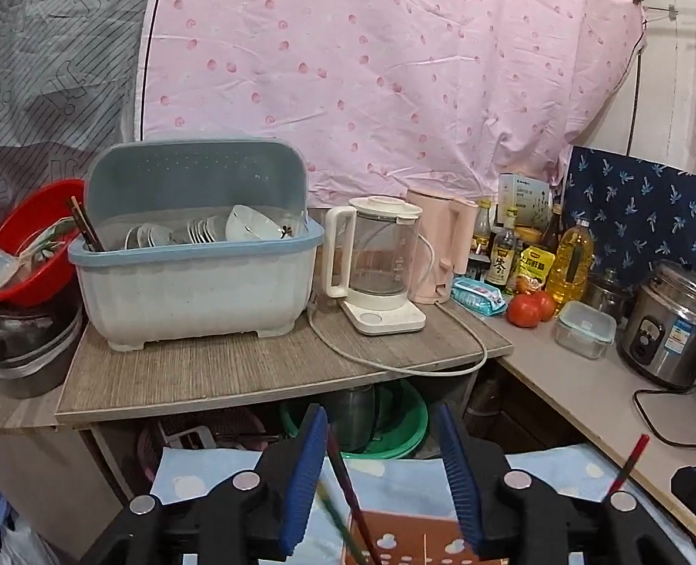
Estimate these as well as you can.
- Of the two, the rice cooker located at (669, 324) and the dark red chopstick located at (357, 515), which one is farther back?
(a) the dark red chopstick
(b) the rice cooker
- b
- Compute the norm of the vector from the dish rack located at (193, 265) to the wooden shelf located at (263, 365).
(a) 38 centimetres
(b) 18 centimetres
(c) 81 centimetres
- b
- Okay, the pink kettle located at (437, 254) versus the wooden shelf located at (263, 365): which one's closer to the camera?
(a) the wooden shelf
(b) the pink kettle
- a
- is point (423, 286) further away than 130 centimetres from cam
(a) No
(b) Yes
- a
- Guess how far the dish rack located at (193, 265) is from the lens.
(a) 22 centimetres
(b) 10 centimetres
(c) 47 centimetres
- c
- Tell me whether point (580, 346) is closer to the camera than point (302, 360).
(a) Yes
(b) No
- b
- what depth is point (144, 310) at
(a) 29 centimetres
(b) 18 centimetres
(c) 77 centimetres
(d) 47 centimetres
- d
